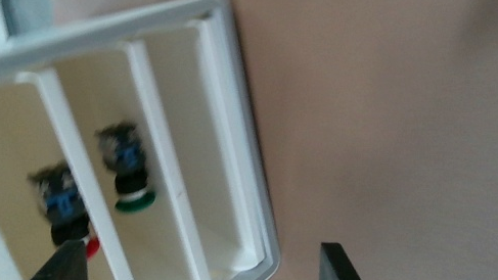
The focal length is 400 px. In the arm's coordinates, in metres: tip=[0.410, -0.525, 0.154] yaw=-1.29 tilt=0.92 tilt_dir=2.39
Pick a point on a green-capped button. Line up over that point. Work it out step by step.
Green-capped button: at (127, 168)
Spot straight below the gripper: (396, 127)
Gap right in the image ≈ -0.179 m
Gap up in the image ≈ -0.076 m
Image right, in the arm's axes = (cos(yaw), sin(yaw)) = (cos(-1.29), sin(-1.29)) = (0.277, -0.961)
Image up, in the arm's axes = (-sin(yaw), cos(yaw)) = (0.961, 0.277)
Move = gap right × image right + gap up × image up = -0.179 × (0.277, -0.961) + (-0.076) × (0.961, 0.277) = (-0.123, 0.151) m
New position = tip + move = (0.410, -0.525) + (-0.123, 0.151) = (0.287, -0.374) m
Distance to move = √((-0.123)² + 0.151²) = 0.195 m
Lined up before moving (within 0.02 m)? 0.195 ≥ 0.02, so no
